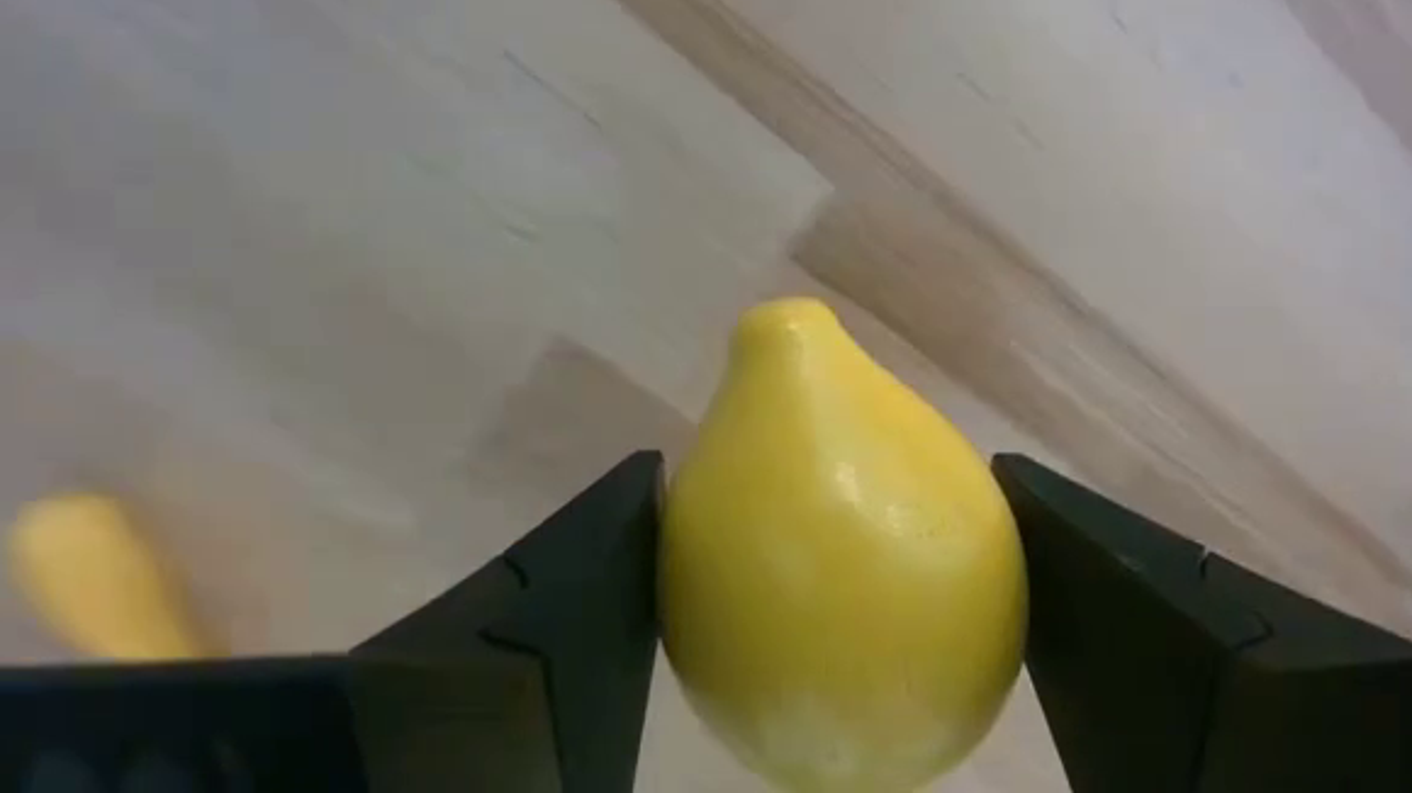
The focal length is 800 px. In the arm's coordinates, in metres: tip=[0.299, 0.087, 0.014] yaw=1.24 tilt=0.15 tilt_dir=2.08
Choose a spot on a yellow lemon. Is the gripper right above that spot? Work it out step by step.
Yellow lemon: pixel (836, 587)
Where the gripper would land: (848, 488)
Error right in the image ≈ -0.007 m
Error up in the image ≈ 0.003 m
Image right, in the arm's axes = (cos(yaw), sin(yaw)) = (cos(1.24), sin(1.24)) = (0.325, 0.946)
Image up, in the arm's axes = (-sin(yaw), cos(yaw)) = (-0.946, 0.325)
Move = error right × image right + error up × image up = -0.007 × (0.325, 0.946) + 0.003 × (-0.946, 0.325) = (-0.005, -0.006) m
Goal = tip + move = (0.299, 0.087) + (-0.005, -0.006) = (0.294, 0.081) m
Distance to move = √((-0.005)² + (-0.006)²) = 0.008 m
Lined up (within 0.02 m)? 0.008 < 0.02, so yes
